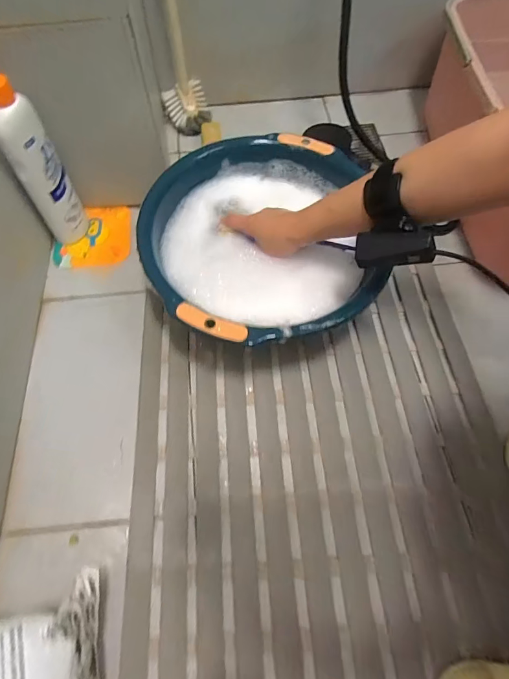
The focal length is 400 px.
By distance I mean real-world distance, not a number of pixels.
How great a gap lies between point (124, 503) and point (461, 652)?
37.1 cm

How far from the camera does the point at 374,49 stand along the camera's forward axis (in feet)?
2.421

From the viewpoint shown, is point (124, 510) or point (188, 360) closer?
point (124, 510)

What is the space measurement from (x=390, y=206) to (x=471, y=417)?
302 mm

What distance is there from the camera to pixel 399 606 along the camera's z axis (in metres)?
0.456

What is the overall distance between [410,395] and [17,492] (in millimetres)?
495

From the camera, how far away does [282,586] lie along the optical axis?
458 mm

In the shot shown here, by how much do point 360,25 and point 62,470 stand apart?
2.891 ft

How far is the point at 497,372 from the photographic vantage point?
577 mm

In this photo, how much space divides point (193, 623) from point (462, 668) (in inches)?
10.02

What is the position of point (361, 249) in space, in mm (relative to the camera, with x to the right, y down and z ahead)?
(106, -96, 405)

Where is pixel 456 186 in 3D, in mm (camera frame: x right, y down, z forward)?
(175, -139, 350)

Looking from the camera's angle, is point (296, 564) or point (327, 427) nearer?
point (296, 564)

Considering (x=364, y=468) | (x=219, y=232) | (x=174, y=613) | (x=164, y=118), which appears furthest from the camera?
(x=164, y=118)

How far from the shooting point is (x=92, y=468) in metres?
0.493

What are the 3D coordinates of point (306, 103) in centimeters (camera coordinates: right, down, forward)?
(10.7, -50.7, 79.3)

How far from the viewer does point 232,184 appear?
0.588 m

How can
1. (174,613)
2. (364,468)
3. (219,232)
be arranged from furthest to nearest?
(219,232), (364,468), (174,613)

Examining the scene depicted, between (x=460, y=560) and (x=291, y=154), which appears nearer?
(x=460, y=560)

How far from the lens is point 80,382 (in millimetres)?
536

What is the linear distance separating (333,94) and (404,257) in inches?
23.69

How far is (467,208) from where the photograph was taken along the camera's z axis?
357 millimetres

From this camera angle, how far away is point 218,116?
722mm
